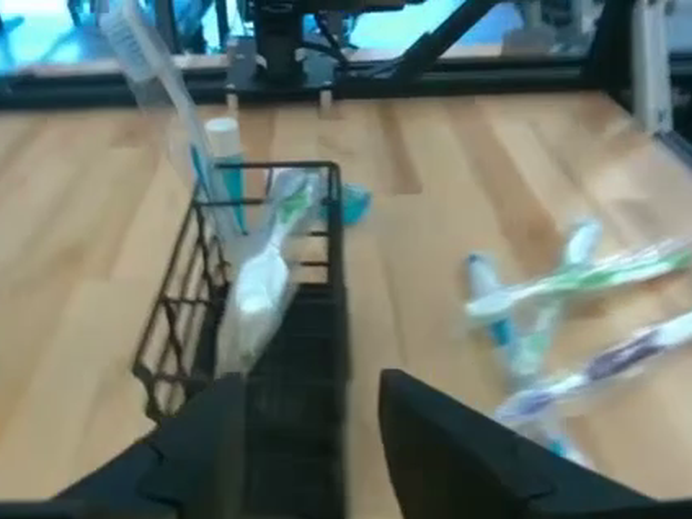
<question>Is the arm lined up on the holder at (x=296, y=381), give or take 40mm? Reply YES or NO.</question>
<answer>NO</answer>
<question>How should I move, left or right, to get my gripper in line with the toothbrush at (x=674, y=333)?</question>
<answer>Easy: right.</answer>
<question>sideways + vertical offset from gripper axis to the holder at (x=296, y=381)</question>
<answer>Move the gripper 0.4cm right and 8.3cm down.</answer>
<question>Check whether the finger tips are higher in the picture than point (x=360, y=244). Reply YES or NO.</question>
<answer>NO.</answer>
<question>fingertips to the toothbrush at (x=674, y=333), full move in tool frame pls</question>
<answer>Move 22.3cm right, 6.6cm down and 18.1cm forward.</answer>
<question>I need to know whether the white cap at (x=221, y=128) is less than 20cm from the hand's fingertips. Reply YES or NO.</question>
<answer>NO</answer>
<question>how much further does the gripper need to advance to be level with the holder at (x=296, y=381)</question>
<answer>15.5cm along the approach axis.</answer>
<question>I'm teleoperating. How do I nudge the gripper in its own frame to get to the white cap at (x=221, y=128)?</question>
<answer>Shift 4.3cm left, 4.2cm up and 27.0cm forward.</answer>
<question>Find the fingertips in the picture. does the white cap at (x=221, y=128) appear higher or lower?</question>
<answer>In the picture, the white cap at (x=221, y=128) appears higher than the fingertips.</answer>
